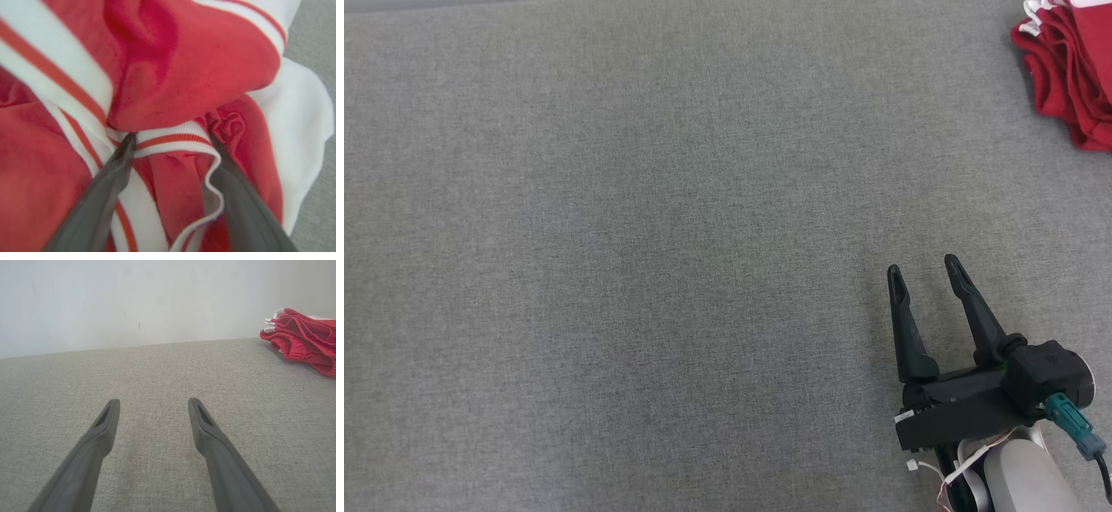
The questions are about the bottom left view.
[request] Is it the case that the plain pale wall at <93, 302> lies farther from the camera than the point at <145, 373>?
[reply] Yes.
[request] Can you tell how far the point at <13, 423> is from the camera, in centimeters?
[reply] About 17.3 cm.
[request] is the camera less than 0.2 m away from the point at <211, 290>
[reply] No.
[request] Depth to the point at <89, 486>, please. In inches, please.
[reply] About 2.4 in.
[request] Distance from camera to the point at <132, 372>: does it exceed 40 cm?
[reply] No.
